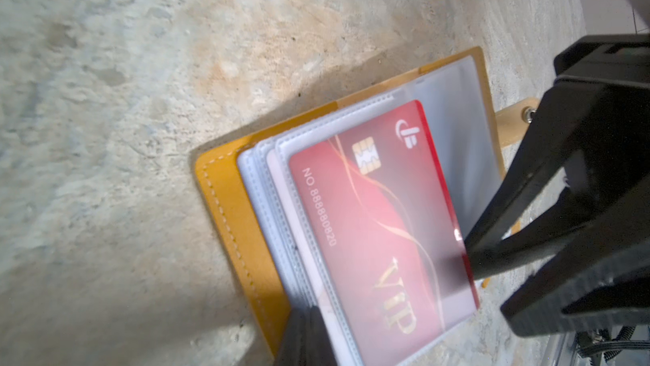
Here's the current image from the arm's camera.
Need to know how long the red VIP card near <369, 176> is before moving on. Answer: 0.083m
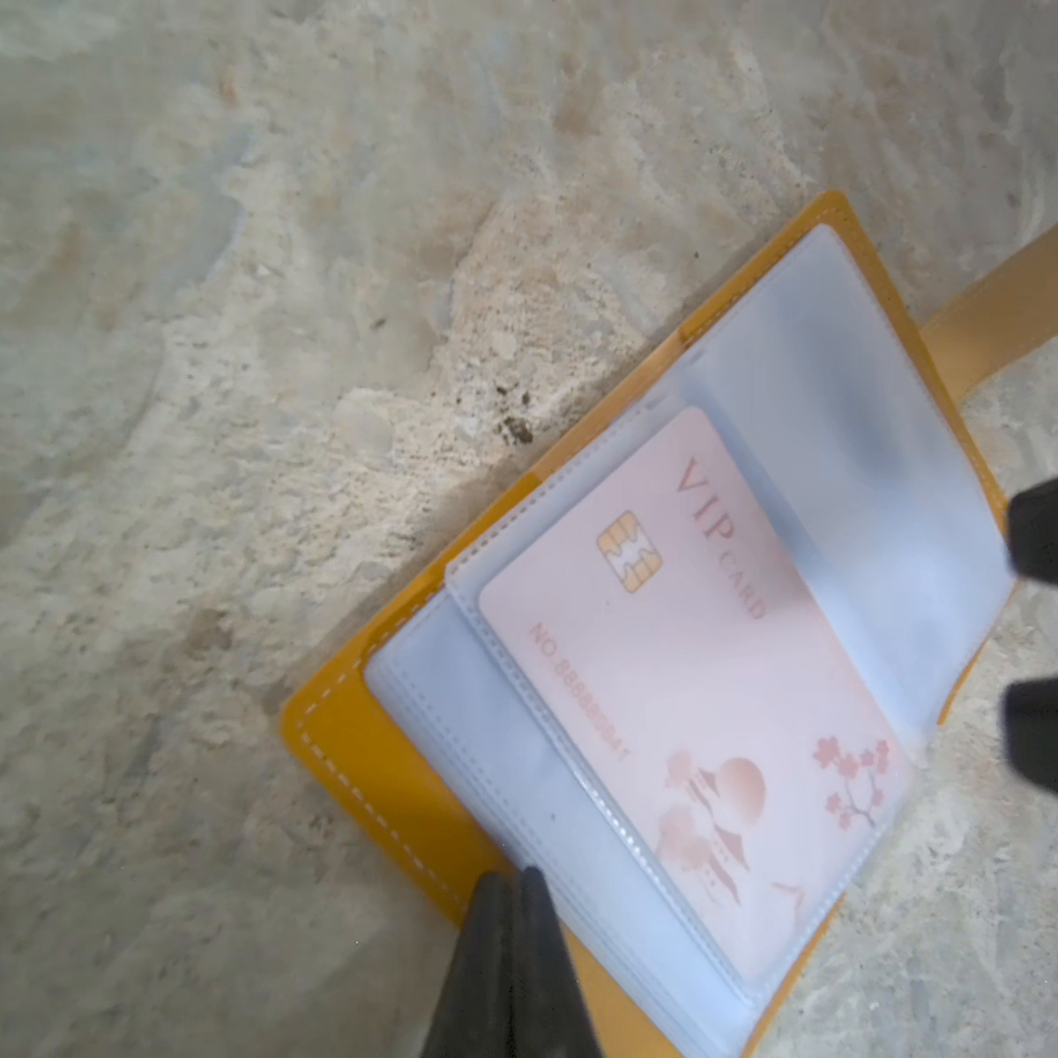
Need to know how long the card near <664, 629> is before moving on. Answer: 0.092m
